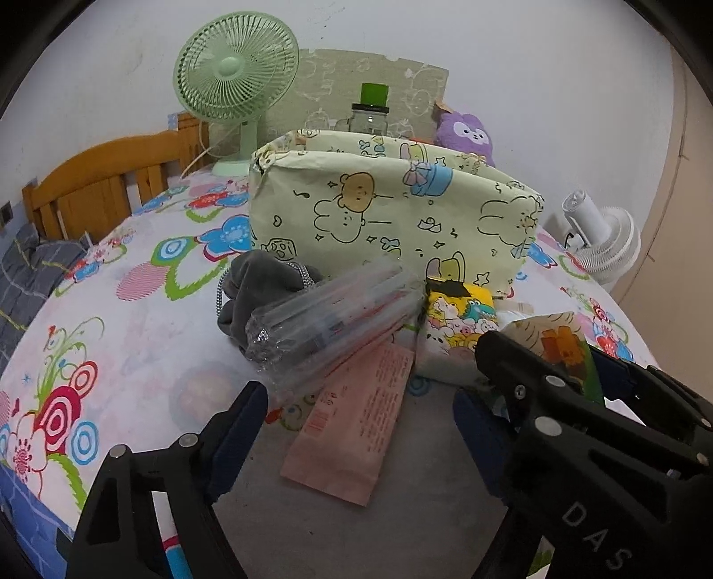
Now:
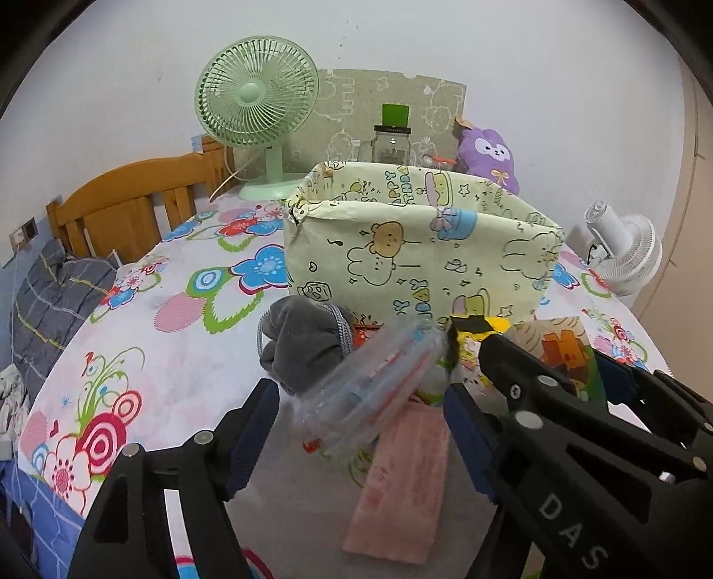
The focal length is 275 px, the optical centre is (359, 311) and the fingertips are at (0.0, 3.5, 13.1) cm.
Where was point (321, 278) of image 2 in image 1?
[285, 233]
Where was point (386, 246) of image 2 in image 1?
[356, 200]
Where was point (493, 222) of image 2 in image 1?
[470, 180]
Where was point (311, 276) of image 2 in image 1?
[275, 232]
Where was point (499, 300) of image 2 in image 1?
[475, 266]
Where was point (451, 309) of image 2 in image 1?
[424, 272]
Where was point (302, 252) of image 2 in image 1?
[267, 205]
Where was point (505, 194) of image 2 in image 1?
[482, 166]
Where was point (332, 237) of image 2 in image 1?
[298, 188]
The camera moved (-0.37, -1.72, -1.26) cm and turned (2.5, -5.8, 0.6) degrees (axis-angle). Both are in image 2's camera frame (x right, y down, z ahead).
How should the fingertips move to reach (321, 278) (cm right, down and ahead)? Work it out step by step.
Match in image 1: (285, 233)
Lens distortion: too large to triangulate
Estimated depth ≈ 16.9 cm
Right of the camera = (x - centre x) * depth / focal length = (321 - 359) * 16.9 / 275 = -2.3 cm
Down from the camera = (y - centre y) * depth / focal length = (278 - 311) * 16.9 / 275 = -2.0 cm
From the fingertips = (right, down, depth) - fingertips = (-2.3, -2.0, 16.9) - (0.0, 3.5, 13.1) = (-2.3, -5.5, 3.8) cm
Between the fingers? no
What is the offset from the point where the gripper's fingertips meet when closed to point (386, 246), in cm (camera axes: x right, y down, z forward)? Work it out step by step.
Match in image 1: (356, 200)
Lens distortion: too large to triangulate
Estimated depth ≈ 15.8 cm
Right of the camera = (x - centre x) * depth / focal length = (386 - 359) * 15.8 / 275 = 1.6 cm
Down from the camera = (y - centre y) * depth / focal length = (246 - 311) * 15.8 / 275 = -3.7 cm
From the fingertips = (right, down, depth) - fingertips = (1.6, -3.7, 15.8) - (0.0, 3.5, 13.1) = (1.6, -7.2, 2.7) cm
Between the fingers? no
